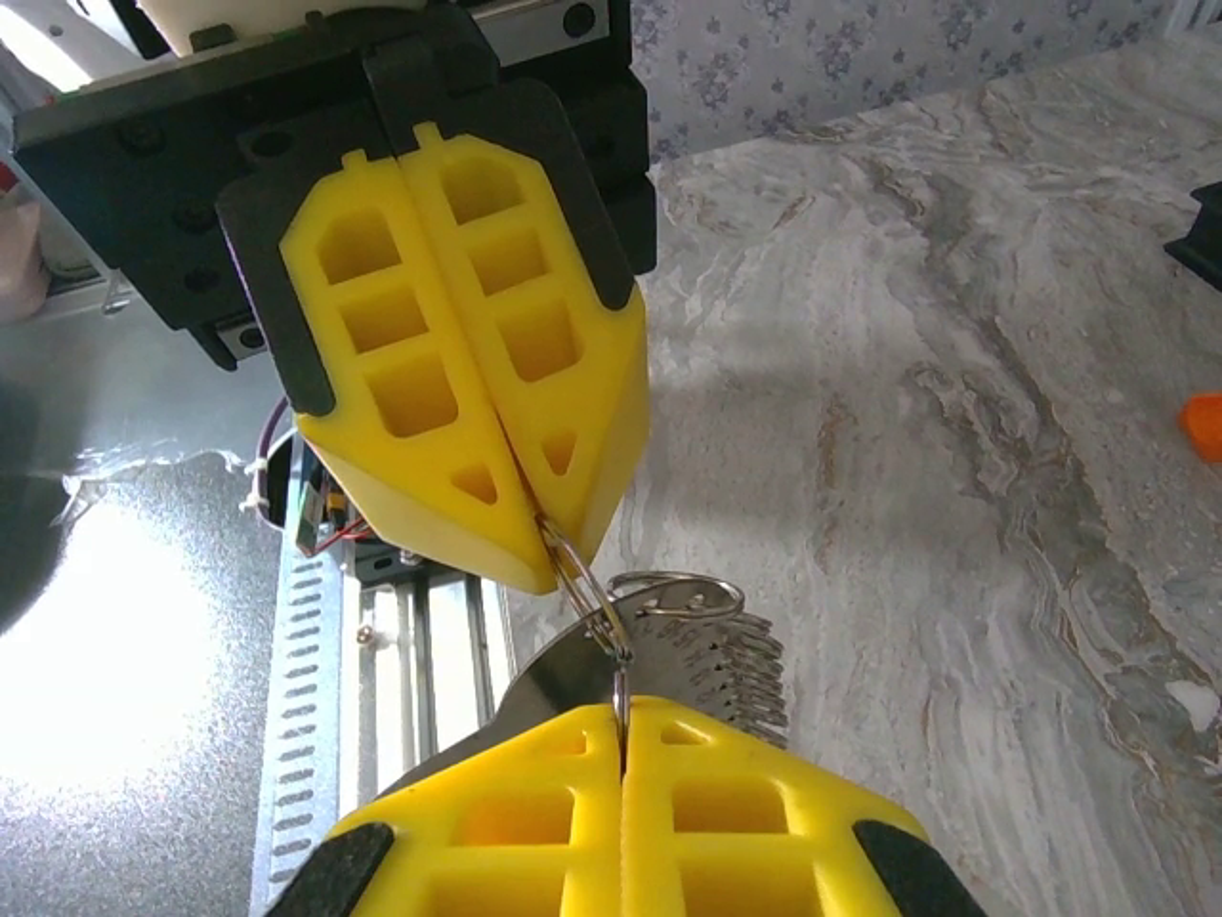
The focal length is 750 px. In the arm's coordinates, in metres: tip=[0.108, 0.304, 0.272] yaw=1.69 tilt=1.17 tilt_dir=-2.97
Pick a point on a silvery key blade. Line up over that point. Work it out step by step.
Silvery key blade: at (707, 654)
Where the gripper would land: below the picture
Gap right in the picture ≈ 0.012 m
Gap up in the picture ≈ 0.021 m
Picture right, in the arm's axes = (cos(yaw), sin(yaw)) = (cos(1.69), sin(1.69)) = (-0.119, 0.993)
Picture up, in the arm's axes = (-sin(yaw), cos(yaw)) = (-0.993, -0.119)
Move = gap right × picture right + gap up × picture up = 0.012 × (-0.119, 0.993) + 0.021 × (-0.993, -0.119) = (-0.022, 0.009) m
Target = tip + move = (0.108, 0.304) + (-0.022, 0.009) = (0.086, 0.313) m
Length of the move = √((-0.022)² + 0.009²) = 0.024 m
Lined up already (within 0.02 m)? 0.024 ≥ 0.02, so no
